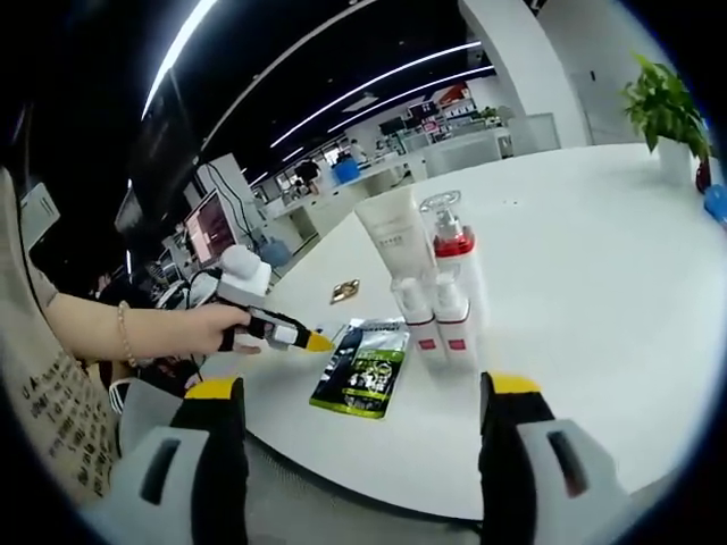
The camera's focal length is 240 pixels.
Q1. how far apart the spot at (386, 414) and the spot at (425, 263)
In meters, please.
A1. 0.162

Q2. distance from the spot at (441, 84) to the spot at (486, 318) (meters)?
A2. 5.878

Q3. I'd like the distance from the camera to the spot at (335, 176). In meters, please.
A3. 2.855

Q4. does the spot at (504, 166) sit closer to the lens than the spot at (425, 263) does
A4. no

